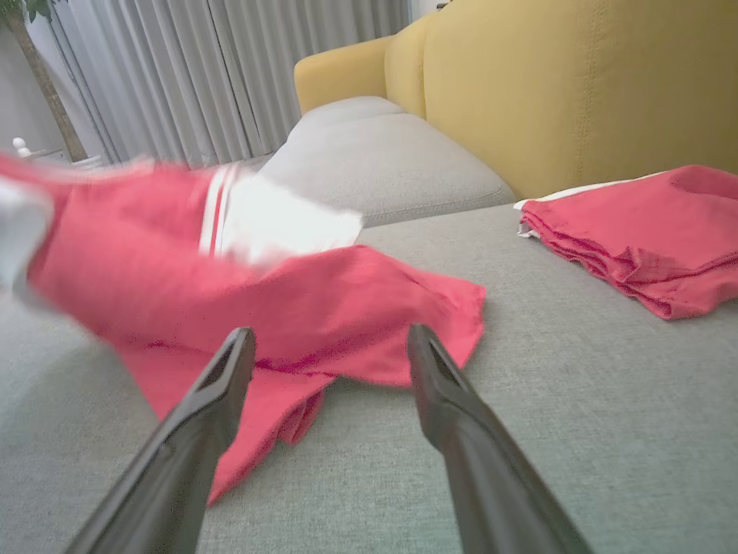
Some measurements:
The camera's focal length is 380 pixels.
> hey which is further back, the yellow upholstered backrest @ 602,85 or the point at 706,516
yellow upholstered backrest @ 602,85
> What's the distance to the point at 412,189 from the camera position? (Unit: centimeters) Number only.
64.1
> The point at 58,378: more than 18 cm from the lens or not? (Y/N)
Y
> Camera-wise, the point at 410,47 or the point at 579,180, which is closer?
point at 579,180
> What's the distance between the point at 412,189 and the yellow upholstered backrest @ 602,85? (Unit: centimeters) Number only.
27.5
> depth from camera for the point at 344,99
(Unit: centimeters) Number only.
256.7
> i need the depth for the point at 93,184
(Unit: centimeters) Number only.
25.9
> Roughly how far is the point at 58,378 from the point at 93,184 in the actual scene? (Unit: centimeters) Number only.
15.0
